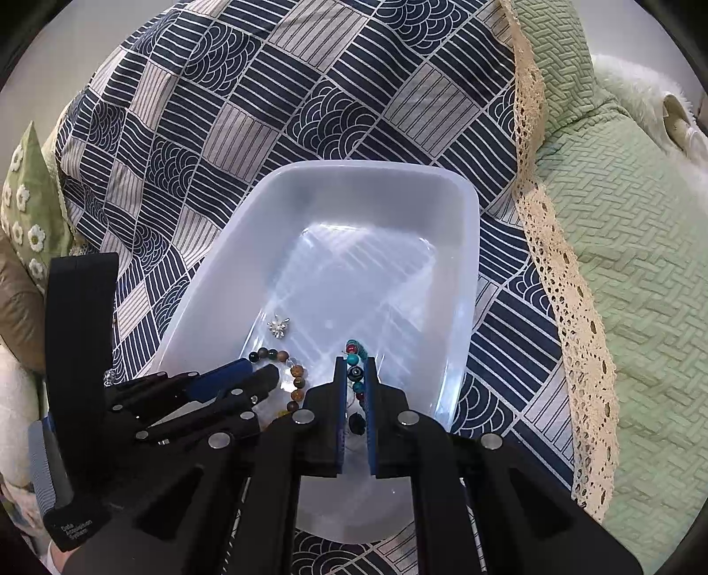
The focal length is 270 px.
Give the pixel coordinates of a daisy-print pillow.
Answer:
(27,207)

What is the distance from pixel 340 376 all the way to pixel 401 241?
0.190 m

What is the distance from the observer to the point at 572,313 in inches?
6.06

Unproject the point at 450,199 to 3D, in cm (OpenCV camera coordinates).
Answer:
(8.4, -8.1, 21.1)

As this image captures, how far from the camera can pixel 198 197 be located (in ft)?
0.945

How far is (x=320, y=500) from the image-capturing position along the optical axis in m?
0.160

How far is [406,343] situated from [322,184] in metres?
0.176

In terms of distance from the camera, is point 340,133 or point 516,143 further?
point 340,133

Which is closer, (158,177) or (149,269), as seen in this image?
(158,177)

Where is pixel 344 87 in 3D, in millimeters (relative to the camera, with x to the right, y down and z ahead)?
(-7, -189, 197)

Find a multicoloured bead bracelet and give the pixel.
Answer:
[292,376]

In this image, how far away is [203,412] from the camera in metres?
0.110

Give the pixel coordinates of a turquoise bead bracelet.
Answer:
(354, 354)

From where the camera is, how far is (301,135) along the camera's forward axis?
0.237 metres

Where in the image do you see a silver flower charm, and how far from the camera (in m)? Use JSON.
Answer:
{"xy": [278, 327], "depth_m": 0.243}

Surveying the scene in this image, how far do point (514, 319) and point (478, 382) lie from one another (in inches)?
2.21

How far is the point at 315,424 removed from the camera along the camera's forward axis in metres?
0.077

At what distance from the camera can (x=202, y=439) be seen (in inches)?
2.49

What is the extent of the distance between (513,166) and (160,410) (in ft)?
1.116

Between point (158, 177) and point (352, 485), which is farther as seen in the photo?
point (158, 177)

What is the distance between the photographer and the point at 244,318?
0.240 m

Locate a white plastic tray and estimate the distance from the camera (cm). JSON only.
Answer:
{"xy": [460, 247], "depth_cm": 17.7}

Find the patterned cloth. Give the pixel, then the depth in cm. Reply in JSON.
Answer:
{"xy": [310, 101], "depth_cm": 21.2}
